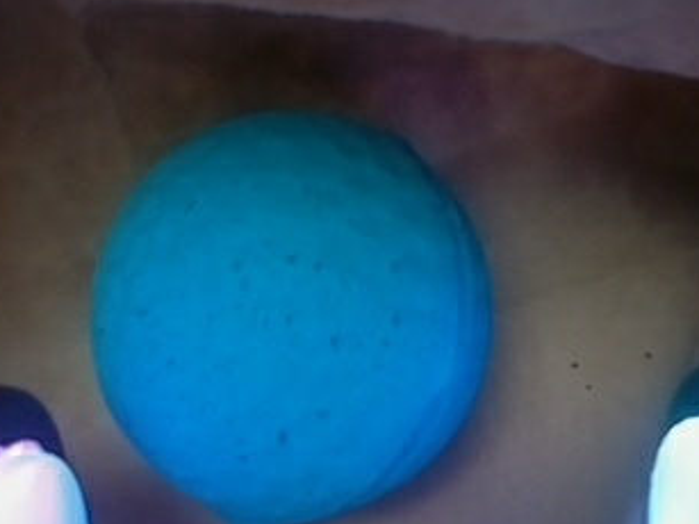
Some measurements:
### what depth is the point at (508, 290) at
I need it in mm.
96 mm from the camera.

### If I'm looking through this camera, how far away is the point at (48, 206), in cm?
It's about 8.9 cm away.

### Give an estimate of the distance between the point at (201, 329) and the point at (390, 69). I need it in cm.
Estimated: 4.4 cm.

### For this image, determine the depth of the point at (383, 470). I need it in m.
It's roughly 0.067 m from the lens.

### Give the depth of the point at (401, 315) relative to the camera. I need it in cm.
It's roughly 6.5 cm from the lens.

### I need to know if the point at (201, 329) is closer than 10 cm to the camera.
Yep.

